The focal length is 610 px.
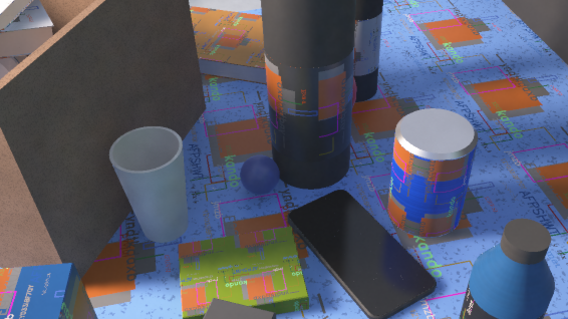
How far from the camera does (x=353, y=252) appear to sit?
22.97 inches

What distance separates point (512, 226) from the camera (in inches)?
16.24

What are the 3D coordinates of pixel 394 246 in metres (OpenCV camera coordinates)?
(0.107, 0.084, 0.587)

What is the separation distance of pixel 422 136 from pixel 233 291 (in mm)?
220

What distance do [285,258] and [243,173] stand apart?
0.382 ft

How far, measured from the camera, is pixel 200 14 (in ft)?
3.035

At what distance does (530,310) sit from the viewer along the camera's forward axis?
41.5cm

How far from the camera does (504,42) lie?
34.38 inches

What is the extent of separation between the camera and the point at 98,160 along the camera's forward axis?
575 millimetres

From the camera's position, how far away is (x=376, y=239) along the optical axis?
595 mm

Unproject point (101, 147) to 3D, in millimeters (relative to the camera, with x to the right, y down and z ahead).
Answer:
(-173, -11, 577)

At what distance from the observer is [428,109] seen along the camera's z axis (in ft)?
1.904

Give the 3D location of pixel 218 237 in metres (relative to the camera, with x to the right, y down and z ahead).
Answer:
(-0.067, 0.079, 0.617)

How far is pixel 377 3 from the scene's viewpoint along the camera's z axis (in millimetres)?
701
